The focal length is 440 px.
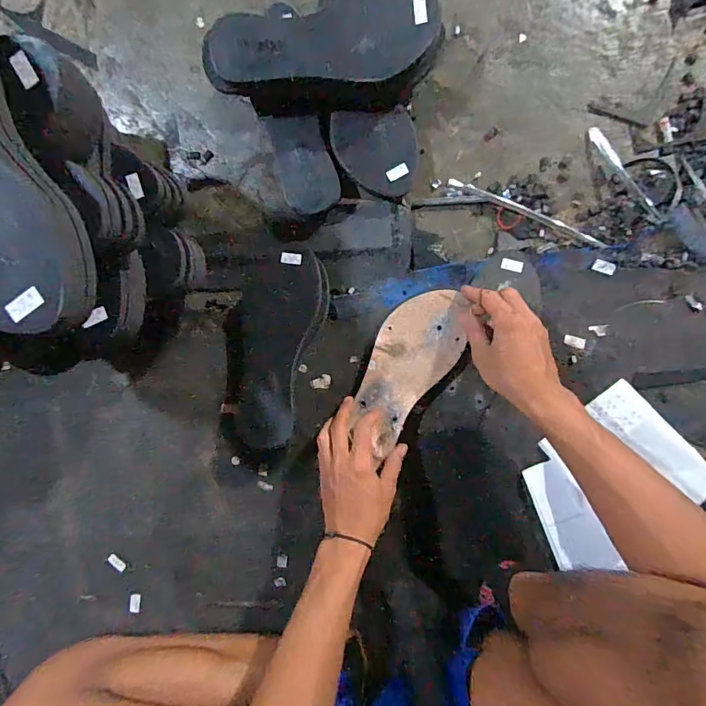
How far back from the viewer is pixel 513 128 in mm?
539

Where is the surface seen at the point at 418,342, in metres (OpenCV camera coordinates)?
(0.077, -0.012, 0.519)

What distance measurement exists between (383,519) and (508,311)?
0.252 metres

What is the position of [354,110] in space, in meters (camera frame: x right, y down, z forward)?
(0.001, -0.276, 0.504)

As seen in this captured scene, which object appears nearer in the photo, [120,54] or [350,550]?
[350,550]

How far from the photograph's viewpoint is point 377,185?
53.2 centimetres

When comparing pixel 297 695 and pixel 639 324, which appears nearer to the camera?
pixel 297 695

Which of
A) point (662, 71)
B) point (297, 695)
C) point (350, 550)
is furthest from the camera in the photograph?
point (662, 71)

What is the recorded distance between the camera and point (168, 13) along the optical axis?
54.0 centimetres

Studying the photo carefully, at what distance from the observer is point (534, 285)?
0.530 m

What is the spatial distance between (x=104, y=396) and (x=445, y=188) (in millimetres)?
515

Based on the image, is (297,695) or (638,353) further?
(638,353)

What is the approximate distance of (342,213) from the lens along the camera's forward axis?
1.758ft

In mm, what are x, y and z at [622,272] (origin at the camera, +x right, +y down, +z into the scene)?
(313, -94, 524)

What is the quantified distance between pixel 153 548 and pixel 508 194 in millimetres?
625

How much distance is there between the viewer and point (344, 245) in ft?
1.767

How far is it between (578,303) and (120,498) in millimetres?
624

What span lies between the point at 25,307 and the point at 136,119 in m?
0.394

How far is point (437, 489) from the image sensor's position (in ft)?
1.730

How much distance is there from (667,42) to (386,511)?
0.618 meters

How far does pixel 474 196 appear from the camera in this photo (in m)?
0.539

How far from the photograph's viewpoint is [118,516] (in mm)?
554

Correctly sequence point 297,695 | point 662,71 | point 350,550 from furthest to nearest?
point 662,71 → point 350,550 → point 297,695
